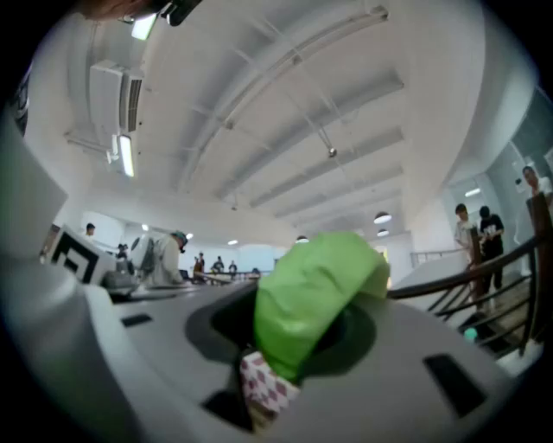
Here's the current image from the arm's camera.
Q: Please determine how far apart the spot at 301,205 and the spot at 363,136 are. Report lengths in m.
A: About 3.601 metres apart.
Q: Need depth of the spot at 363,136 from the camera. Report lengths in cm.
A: I'd say 245.1 centimetres.
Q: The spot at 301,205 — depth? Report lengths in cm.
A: Approximately 564.0 centimetres.
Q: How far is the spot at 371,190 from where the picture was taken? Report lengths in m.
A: Depth: 4.262 metres.
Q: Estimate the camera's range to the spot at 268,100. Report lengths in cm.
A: Depth: 174.3 centimetres.
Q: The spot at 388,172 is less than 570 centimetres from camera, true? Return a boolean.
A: True
